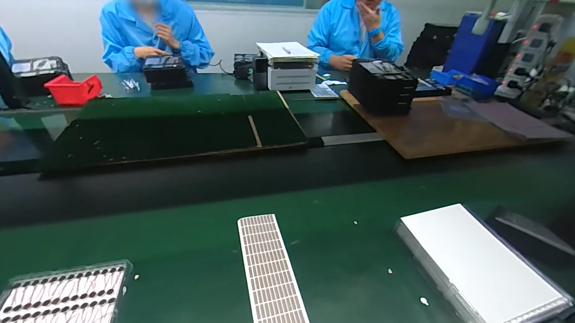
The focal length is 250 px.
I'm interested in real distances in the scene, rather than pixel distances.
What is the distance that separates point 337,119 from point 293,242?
1.054m

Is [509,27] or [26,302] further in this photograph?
[509,27]

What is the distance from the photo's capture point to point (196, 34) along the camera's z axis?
4.288 ft

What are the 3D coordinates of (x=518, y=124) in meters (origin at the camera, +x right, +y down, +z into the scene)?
(0.878, -0.143, 0.963)

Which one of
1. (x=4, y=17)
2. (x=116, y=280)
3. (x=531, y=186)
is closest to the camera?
(x=116, y=280)

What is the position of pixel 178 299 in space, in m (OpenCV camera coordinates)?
(-0.173, 0.219, 0.401)

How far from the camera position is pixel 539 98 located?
112.5 centimetres

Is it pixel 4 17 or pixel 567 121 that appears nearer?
pixel 567 121

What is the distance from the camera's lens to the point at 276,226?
1.688 feet

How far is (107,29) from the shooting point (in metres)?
1.162

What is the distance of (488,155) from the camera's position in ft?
2.654

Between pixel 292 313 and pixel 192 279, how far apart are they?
6.98 inches

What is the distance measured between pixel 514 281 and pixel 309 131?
112.8 centimetres

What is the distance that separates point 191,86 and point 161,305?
2.942 ft

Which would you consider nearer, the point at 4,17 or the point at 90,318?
the point at 90,318

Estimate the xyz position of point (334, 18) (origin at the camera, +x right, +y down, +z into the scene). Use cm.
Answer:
(26.1, -79.5, 139.9)

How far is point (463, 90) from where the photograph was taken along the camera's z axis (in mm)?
1137

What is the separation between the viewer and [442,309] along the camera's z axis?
408mm

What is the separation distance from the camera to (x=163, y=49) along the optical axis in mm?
1234

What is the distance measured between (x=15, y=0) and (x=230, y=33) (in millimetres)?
1220

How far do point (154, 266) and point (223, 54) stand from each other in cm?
197.0

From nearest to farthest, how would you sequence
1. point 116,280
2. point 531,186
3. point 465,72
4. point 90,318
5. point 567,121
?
point 90,318 < point 116,280 < point 531,186 < point 567,121 < point 465,72

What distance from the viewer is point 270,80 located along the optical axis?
104.0 cm
